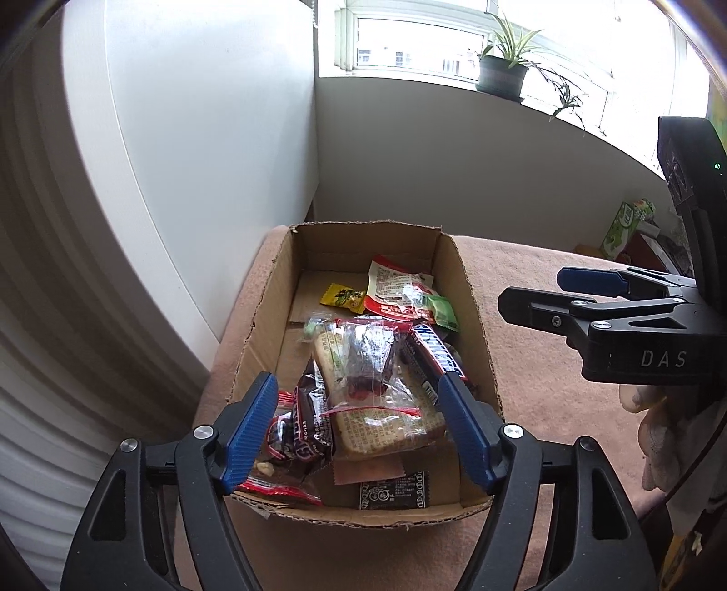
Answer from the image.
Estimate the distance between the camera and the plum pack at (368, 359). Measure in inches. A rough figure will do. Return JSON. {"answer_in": 6}
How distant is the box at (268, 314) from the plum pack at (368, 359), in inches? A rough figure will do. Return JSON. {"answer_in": 4}
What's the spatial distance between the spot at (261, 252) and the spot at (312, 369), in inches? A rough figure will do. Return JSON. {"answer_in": 9}
